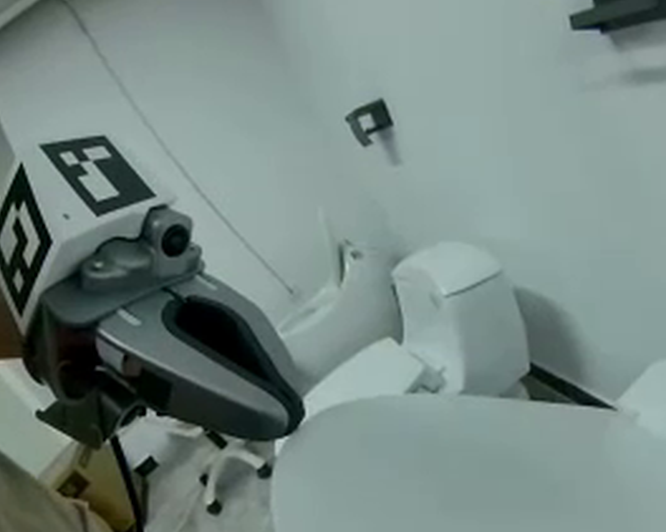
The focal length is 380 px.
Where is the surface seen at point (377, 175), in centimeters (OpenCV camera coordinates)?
(18.4, -41.5, 187.1)

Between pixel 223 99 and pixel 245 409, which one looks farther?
pixel 223 99

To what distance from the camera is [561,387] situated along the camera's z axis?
1081 mm

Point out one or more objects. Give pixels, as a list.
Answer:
- lid (543, 510)

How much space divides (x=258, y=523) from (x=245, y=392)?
63.04 inches

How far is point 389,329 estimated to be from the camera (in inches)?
74.45

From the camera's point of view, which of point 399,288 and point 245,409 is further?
point 399,288

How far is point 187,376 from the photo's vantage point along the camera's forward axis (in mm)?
185

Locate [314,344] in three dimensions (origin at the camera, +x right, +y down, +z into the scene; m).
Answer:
(-0.095, 0.350, 1.845)

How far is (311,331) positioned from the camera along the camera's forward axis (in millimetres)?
1844

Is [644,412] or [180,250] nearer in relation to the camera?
[180,250]

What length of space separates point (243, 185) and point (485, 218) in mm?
1702

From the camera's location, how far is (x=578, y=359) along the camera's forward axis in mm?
927

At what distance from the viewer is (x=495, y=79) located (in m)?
0.82

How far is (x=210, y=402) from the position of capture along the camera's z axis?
185mm

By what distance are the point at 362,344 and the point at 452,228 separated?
0.76m

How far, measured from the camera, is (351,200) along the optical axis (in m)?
2.40

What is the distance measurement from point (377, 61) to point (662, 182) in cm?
107.3
